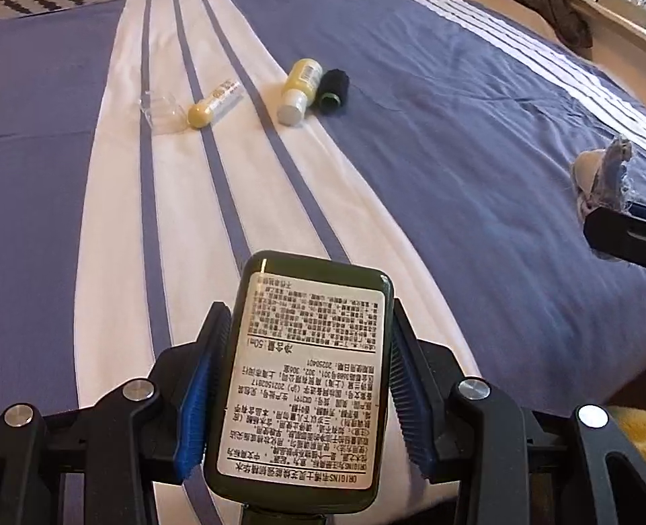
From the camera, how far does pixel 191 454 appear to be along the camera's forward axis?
0.07m

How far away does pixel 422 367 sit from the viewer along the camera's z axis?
88 millimetres

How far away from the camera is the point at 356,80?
420 millimetres

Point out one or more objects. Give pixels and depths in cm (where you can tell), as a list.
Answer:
- dark green bottle (307, 380): 9.2 cm
- clear plastic box (163, 111)
- yellow bottle (300, 89): 34.5 cm
- small yellow-capped tube (216, 101): 33.5 cm
- rag (603, 179): 15.0 cm

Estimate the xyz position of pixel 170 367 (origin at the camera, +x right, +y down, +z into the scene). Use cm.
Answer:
(-3.4, 2.4, 8.7)

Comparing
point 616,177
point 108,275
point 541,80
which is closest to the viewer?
point 616,177

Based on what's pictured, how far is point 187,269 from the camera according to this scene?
0.23 metres

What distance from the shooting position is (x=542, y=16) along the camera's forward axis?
0.99 metres

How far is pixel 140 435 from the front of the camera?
0.07 m

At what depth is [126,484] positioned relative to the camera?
5.4 cm

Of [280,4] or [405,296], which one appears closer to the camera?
[405,296]

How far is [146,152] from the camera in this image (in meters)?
0.30

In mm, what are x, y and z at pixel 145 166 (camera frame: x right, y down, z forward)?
(-135, -71, 288)

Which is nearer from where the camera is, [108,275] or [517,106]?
[108,275]

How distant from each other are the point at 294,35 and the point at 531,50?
1.614ft

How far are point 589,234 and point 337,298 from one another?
0.13 metres

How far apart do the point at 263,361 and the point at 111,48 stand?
1.777 ft

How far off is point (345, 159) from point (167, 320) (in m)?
0.18
